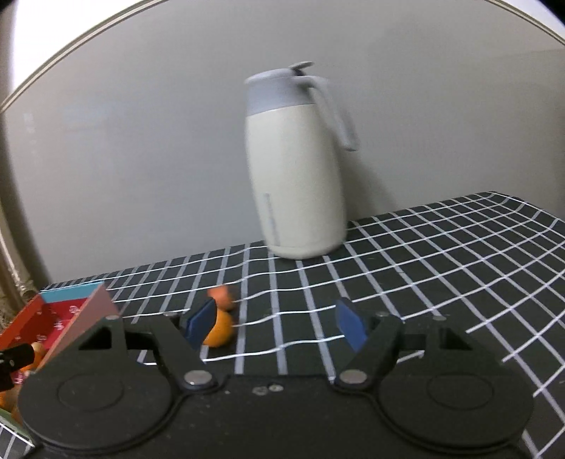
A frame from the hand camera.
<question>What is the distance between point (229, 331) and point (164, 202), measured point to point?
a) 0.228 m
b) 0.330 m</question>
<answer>b</answer>
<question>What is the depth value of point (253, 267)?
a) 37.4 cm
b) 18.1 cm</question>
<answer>a</answer>
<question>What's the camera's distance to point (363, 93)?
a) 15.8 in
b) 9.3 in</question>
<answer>a</answer>
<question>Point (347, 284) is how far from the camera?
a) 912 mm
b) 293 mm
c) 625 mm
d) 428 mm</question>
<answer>b</answer>
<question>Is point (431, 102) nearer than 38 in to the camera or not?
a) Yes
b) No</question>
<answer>a</answer>
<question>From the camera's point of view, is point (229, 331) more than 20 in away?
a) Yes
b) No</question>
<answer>b</answer>
